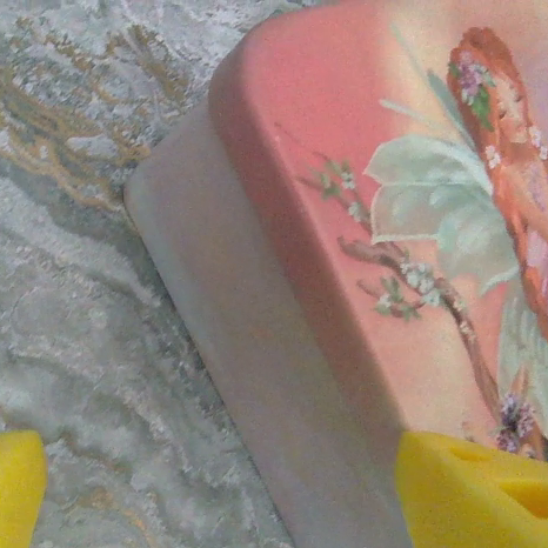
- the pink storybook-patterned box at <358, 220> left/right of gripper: right
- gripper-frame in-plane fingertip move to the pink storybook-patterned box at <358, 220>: 2.6 centimeters to the right, 4.4 centimeters up
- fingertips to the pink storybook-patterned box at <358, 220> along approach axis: 1.6 centimeters
